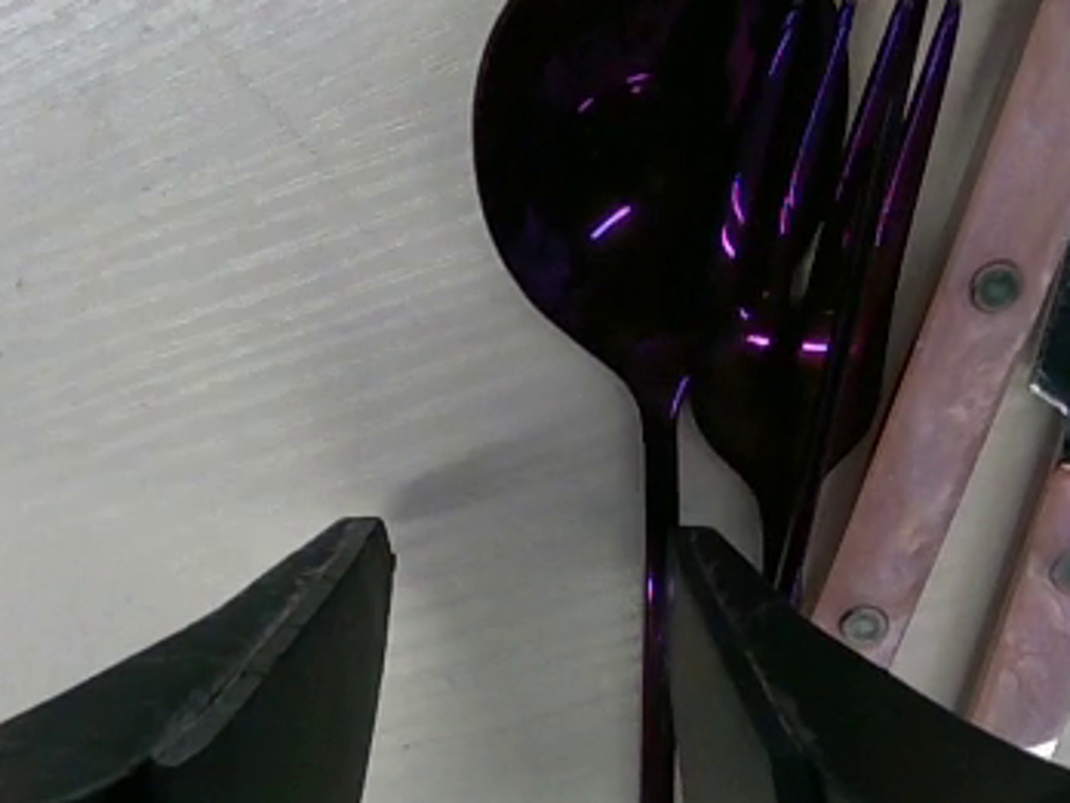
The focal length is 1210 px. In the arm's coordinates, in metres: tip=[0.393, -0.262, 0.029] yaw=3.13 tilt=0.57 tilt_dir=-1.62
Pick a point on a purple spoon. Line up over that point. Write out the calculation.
Purple spoon: pixel (628, 149)
Where the gripper would land: (525, 535)
Error right in the image ≈ 0.011 m
Error up in the image ≈ 0.050 m
Image right, in the arm's axes = (cos(yaw), sin(yaw)) = (cos(3.13), sin(3.13)) = (-1.000, 0.012)
Image up, in the arm's axes = (-sin(yaw), cos(yaw)) = (-0.012, -1.000)
Move = error right × image right + error up × image up = 0.011 × (-1.000, 0.012) + 0.050 × (-0.012, -1.000) = (-0.012, -0.050) m
New position = tip + move = (0.393, -0.262) + (-0.012, -0.050) = (0.381, -0.312) m
Length of the move = √((-0.012)² + (-0.050)²) = 0.051 m
Lined up before moving (within 0.02 m)? 0.051 ≥ 0.02, so no
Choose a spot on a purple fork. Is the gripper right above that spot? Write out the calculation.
Purple fork: pixel (828, 241)
Where the gripper would land: (525, 535)
Error right in the image ≈ 0.035 m
Error up in the image ≈ 0.039 m
Image right, in the arm's axes = (cos(yaw), sin(yaw)) = (cos(3.13), sin(3.13)) = (-1.000, 0.012)
Image up, in the arm's axes = (-sin(yaw), cos(yaw)) = (-0.012, -1.000)
Move = error right × image right + error up × image up = 0.035 × (-1.000, 0.012) + 0.039 × (-0.012, -1.000) = (-0.035, -0.039) m
New position = tip + move = (0.393, -0.262) + (-0.035, -0.039) = (0.358, -0.301) m
Length of the move = √((-0.035)² + (-0.039)²) = 0.052 m
Lined up (within 0.02 m)? 0.052 ≥ 0.02, so no
